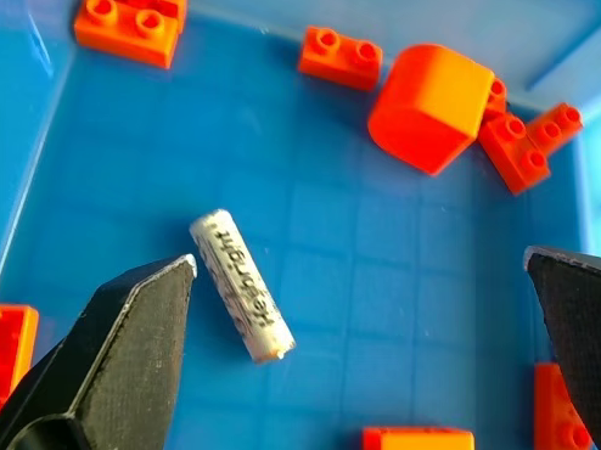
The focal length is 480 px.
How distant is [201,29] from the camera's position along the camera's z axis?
0.180 metres

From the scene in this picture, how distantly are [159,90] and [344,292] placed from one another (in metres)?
0.096

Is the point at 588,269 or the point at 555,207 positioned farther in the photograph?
the point at 555,207

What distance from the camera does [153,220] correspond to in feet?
0.516

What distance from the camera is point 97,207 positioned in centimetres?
15.3

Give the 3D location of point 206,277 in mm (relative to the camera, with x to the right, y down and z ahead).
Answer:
(-30, 17, 155)

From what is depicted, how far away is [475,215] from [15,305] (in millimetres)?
159

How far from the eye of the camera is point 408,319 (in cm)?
17.2

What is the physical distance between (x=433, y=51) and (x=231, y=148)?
0.260ft

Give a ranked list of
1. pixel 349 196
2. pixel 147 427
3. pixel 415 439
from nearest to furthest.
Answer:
pixel 147 427, pixel 415 439, pixel 349 196

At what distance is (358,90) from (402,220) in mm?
55

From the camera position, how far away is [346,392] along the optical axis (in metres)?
0.157

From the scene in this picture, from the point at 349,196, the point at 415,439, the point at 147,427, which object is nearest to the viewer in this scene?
the point at 147,427

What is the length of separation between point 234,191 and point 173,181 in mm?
21

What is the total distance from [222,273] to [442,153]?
0.091m

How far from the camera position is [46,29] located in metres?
0.147

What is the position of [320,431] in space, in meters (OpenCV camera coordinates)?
(0.006, 0.065, 0.150)

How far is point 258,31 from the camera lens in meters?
0.186

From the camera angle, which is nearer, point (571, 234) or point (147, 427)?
point (147, 427)

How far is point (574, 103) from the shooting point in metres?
0.196

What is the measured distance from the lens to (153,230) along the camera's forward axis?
15.6 cm

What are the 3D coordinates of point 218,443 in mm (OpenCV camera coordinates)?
(-24, 65, 141)

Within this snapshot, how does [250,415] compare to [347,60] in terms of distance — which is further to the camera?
[347,60]
